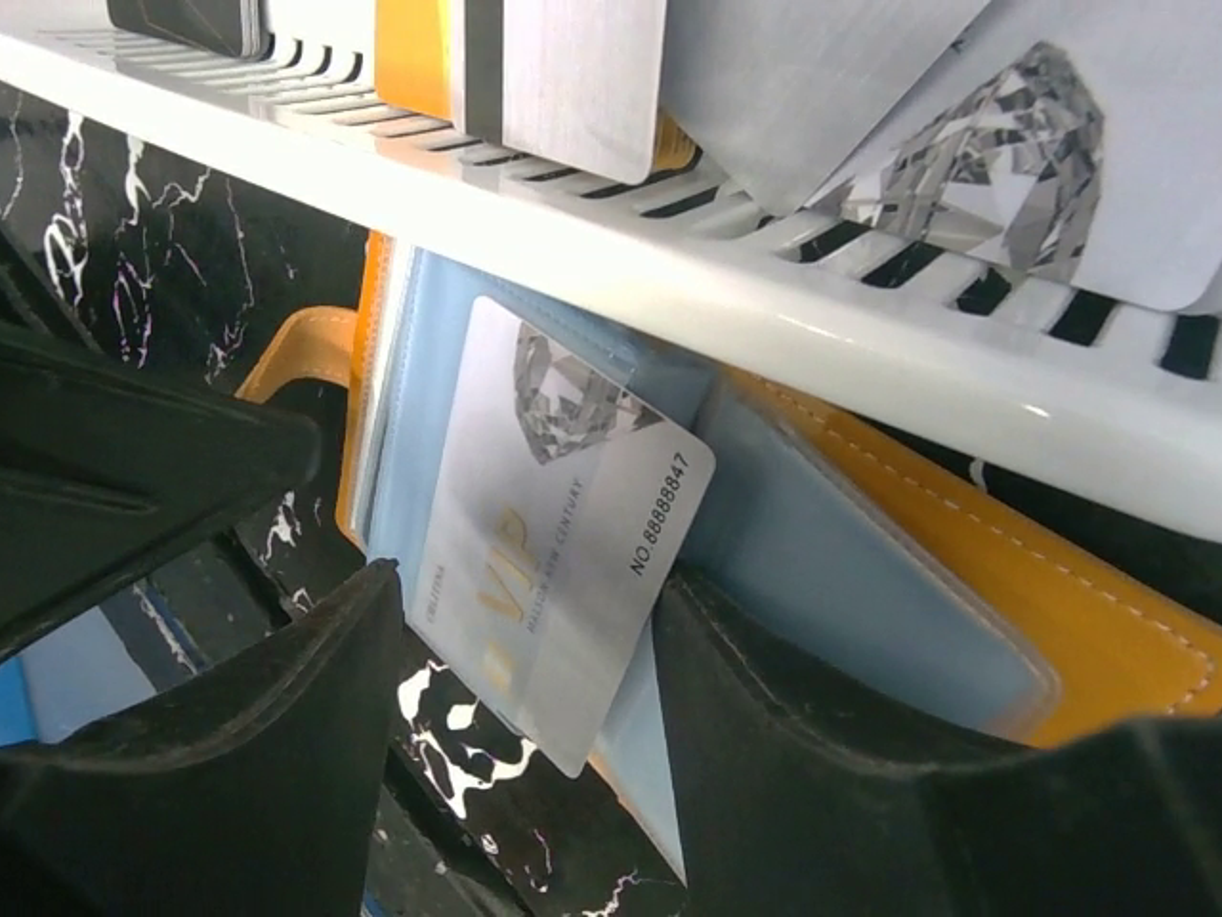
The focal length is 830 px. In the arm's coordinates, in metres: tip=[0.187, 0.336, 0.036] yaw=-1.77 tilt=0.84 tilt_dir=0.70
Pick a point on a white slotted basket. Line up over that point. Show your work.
White slotted basket: pixel (1167, 415)
Spot straight below the gripper: (550, 558)
Offset right in the image ≈ 0.084 m
Offset up in the image ≈ 0.054 m
Image right, in the arm's axes = (cos(yaw), sin(yaw)) = (cos(-1.77), sin(-1.77)) = (-0.198, -0.980)
Image up, in the arm's axes = (-sin(yaw), cos(yaw)) = (0.980, -0.198)
Move = offset right × image right + offset up × image up = 0.084 × (-0.198, -0.980) + 0.054 × (0.980, -0.198) = (0.036, -0.093) m
Goal = tip + move = (0.187, 0.336) + (0.036, -0.093) = (0.223, 0.243) m
Length of the move = √(0.036² + (-0.093)²) = 0.100 m
Lined up to begin with (within 0.02 m)? 0.100 ≥ 0.02, so no
